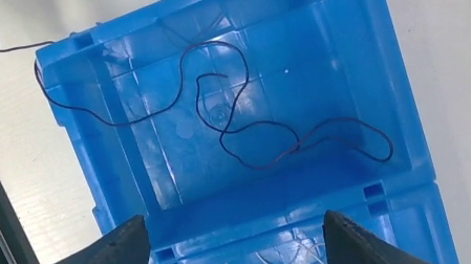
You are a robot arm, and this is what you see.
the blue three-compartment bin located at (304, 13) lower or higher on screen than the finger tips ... Higher.
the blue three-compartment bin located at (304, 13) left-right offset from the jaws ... Right: 5.4 centimeters.
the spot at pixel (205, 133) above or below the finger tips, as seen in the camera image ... Above.
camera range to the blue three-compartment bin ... 32.7 centimeters.
